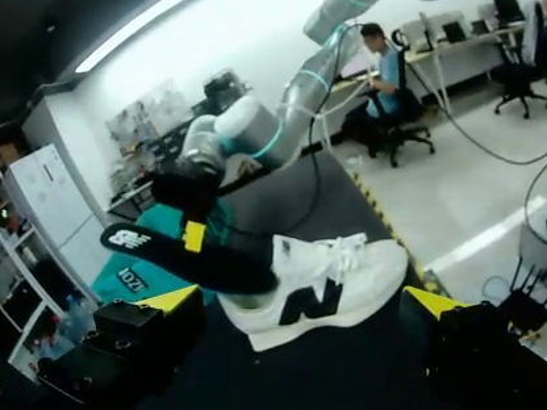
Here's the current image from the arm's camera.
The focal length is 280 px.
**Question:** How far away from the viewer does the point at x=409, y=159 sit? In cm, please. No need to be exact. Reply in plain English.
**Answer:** The depth of the point at x=409, y=159 is 222 cm.

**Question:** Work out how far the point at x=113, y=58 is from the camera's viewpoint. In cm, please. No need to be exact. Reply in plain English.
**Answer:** From the lens, the point at x=113, y=58 is about 290 cm away.

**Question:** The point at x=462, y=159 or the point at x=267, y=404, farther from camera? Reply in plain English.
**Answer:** In terms of distance to the camera, between the point at x=462, y=159 and the point at x=267, y=404 the larger belongs to the point at x=462, y=159.

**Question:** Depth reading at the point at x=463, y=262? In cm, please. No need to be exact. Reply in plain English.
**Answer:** The distance between the camera and the point at x=463, y=262 comes out to 112 cm.

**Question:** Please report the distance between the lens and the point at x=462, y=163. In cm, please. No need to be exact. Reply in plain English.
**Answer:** Measured from the camera, the point at x=462, y=163 is 177 cm away.

